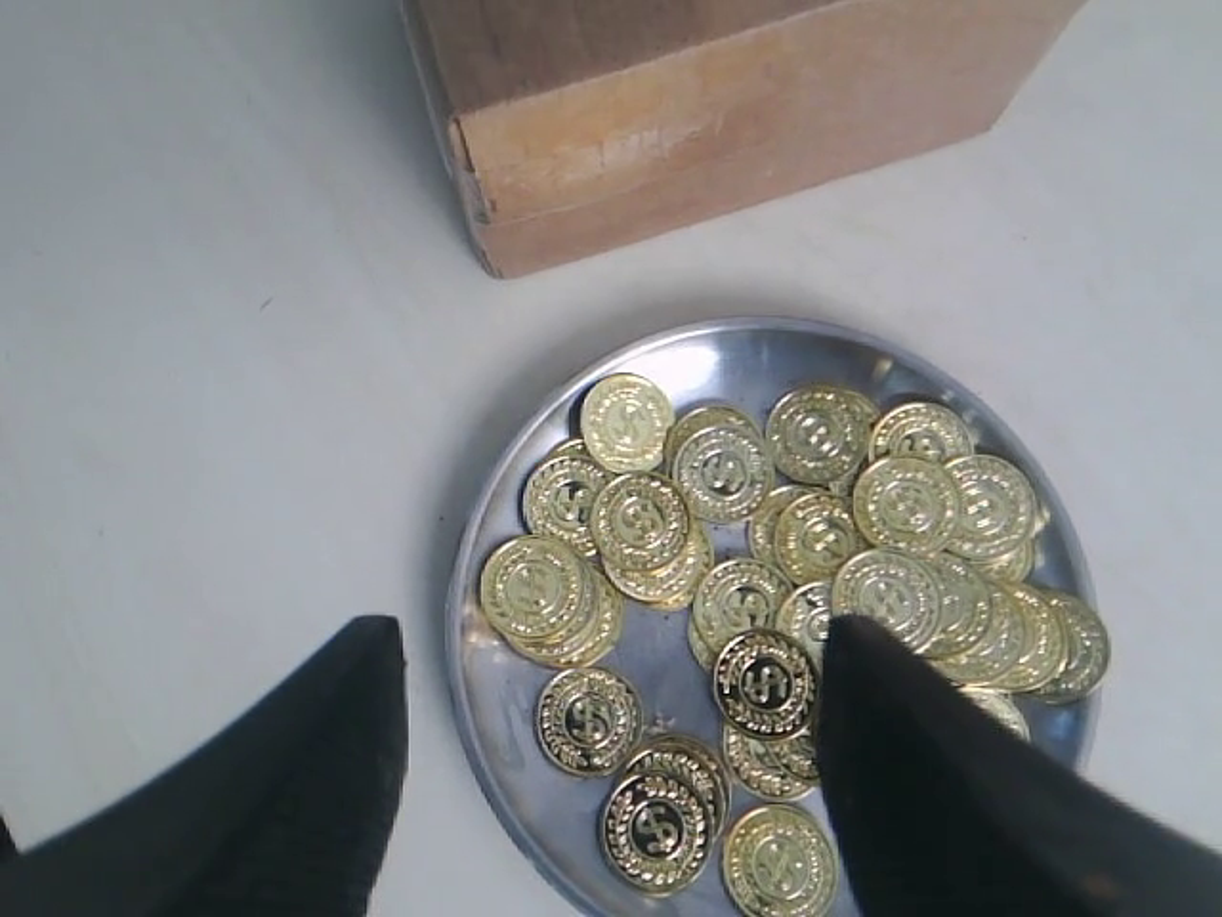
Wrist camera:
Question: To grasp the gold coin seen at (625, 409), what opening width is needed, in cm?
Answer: Approximately 3.2 centimetres

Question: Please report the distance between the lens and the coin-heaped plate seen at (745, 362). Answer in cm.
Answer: Approximately 32.8 centimetres

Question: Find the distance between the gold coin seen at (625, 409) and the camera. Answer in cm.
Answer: Approximately 32.3 centimetres

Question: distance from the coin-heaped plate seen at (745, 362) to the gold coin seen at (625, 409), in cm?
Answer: Approximately 4.5 centimetres

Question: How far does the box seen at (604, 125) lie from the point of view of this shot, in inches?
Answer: Approximately 10.4 inches

